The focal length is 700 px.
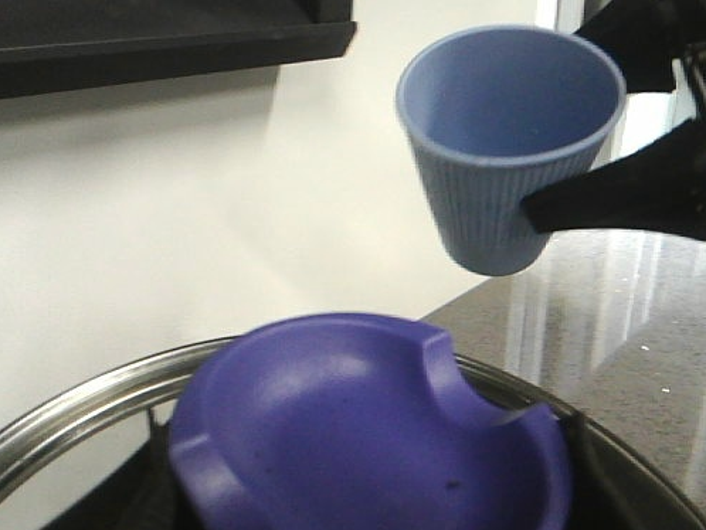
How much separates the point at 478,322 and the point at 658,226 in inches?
18.61

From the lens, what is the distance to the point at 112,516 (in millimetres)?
78

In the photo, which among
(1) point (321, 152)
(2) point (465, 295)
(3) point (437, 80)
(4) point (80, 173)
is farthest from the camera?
(2) point (465, 295)

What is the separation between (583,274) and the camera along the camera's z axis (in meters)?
0.851

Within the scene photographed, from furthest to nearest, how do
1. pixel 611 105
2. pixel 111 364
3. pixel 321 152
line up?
pixel 321 152
pixel 111 364
pixel 611 105

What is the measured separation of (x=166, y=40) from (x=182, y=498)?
33.0cm

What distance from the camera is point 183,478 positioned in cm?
8.6

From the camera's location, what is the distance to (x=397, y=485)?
0.319 feet

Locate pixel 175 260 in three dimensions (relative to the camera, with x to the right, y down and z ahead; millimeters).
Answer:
(-124, -3, 493)

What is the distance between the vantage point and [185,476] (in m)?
0.086

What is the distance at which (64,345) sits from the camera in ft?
1.479

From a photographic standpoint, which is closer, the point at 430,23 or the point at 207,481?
the point at 207,481

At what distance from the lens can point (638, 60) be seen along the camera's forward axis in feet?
0.987

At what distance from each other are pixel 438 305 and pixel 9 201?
48.3 centimetres

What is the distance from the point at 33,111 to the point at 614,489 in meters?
0.394

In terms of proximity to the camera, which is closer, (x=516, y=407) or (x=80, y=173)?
(x=516, y=407)

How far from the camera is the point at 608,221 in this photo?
0.279 m

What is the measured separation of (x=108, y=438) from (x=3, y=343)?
25.0 cm

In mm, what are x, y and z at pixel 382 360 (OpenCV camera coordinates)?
(5, 16, 113)

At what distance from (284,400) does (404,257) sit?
0.597m

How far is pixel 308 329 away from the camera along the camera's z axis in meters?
0.115

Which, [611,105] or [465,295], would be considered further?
[465,295]

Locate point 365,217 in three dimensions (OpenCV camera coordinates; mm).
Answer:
(11, -43, 635)
